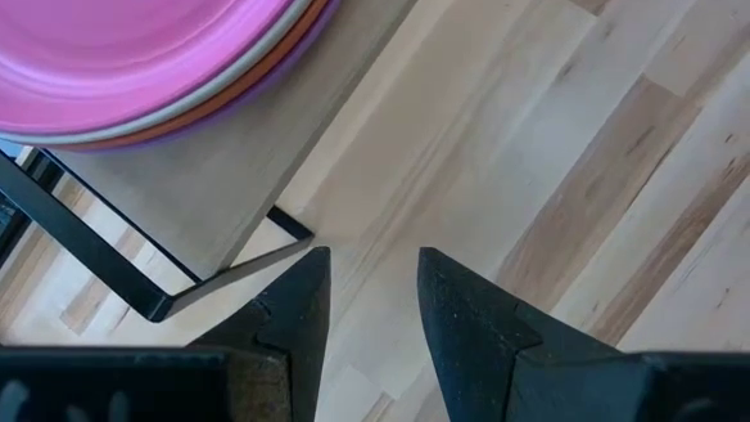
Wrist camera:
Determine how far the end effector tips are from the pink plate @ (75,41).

The pink plate @ (75,41) is 12.8 centimeters away.

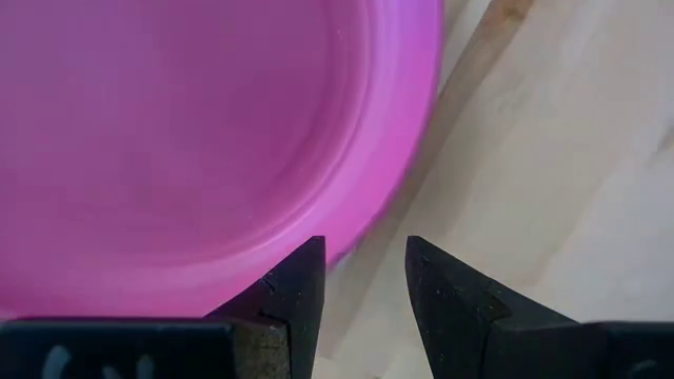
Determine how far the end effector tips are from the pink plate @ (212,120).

The pink plate @ (212,120) is 7.6 centimeters away.

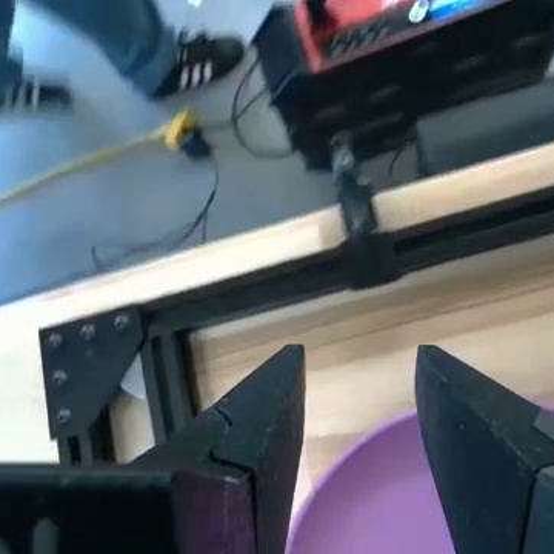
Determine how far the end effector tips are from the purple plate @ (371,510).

The purple plate @ (371,510) is 15.9 centimeters away.

